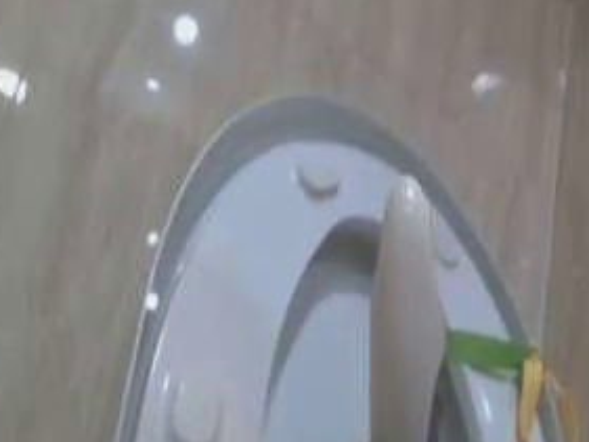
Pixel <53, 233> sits 81.2 cm from the camera.
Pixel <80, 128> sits 84.6 cm from the camera.
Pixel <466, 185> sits 107.4 cm from the camera.
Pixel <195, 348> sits 48.8 cm from the camera.
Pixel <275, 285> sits 54.9 cm from the camera.
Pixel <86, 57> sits 86.6 cm from the camera.
